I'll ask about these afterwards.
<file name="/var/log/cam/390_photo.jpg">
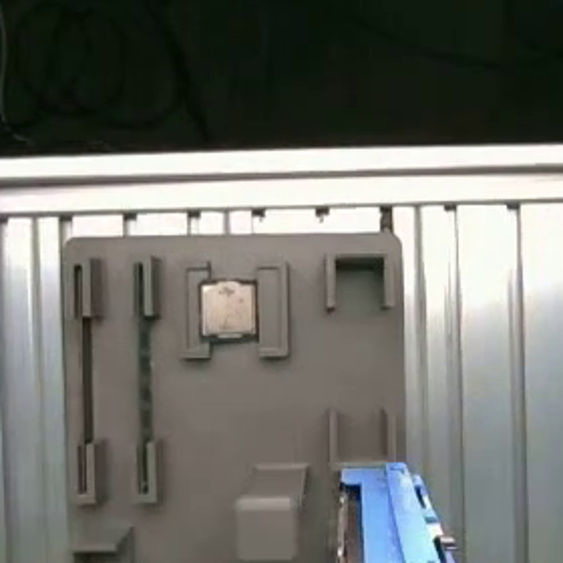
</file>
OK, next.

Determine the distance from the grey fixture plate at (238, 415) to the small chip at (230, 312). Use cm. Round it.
~6cm

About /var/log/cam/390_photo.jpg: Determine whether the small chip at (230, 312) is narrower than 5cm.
Yes

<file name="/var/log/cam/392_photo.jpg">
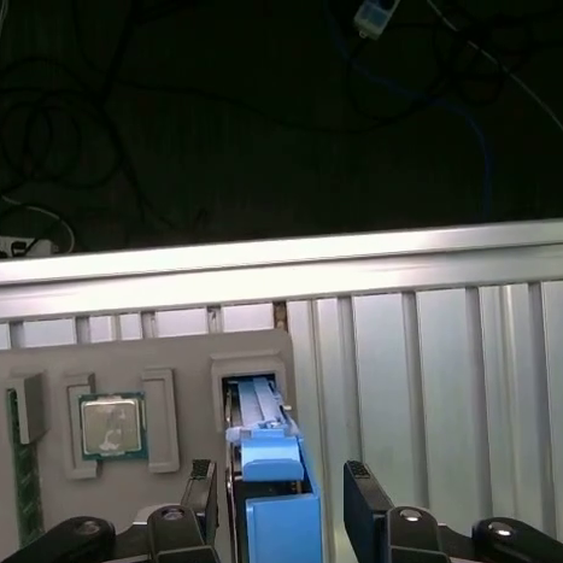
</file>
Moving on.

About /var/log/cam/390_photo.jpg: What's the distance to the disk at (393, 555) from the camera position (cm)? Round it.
I'd say 17cm.

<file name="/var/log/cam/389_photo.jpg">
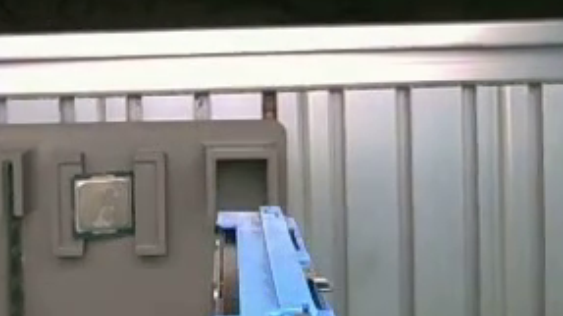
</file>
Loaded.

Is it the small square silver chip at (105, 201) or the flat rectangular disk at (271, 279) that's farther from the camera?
The small square silver chip, it's more distant.

